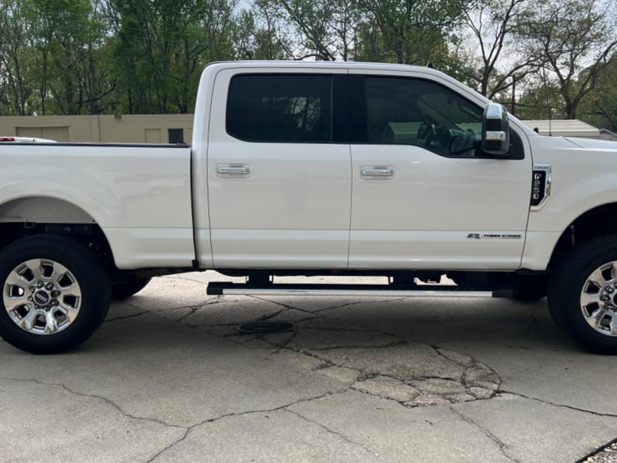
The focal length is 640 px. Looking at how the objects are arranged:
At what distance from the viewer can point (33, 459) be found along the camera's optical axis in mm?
3242

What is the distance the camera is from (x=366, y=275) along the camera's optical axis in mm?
4984

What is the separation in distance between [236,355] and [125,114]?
3506cm

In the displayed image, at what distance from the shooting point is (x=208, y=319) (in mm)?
6113

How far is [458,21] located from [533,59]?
5.56 meters

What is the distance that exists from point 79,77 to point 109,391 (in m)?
41.1

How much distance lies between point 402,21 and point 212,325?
32.8m

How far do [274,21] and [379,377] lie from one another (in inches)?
1431

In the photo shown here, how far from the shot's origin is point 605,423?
3.72 m

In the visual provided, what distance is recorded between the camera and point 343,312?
20.9 ft

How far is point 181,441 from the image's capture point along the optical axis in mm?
3454

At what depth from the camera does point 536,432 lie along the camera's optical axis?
3.60 meters

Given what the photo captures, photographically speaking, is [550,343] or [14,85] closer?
[550,343]

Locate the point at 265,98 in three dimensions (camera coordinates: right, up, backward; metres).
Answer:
(-0.33, 1.01, -4.91)

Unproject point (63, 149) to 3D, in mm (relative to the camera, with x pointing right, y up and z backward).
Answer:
(-1820, 609, -4732)

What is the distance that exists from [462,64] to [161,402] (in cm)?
3821

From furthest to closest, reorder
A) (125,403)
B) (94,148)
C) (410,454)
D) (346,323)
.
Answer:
(346,323) → (94,148) → (125,403) → (410,454)

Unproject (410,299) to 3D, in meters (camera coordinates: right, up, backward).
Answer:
(1.11, -0.75, -6.95)

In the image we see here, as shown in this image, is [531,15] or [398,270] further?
[531,15]

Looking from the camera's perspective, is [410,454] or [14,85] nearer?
[410,454]

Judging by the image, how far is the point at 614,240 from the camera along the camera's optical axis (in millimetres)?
4881

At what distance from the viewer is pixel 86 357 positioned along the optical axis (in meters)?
4.92

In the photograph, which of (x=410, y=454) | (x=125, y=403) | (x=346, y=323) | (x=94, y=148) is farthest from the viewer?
(x=346, y=323)
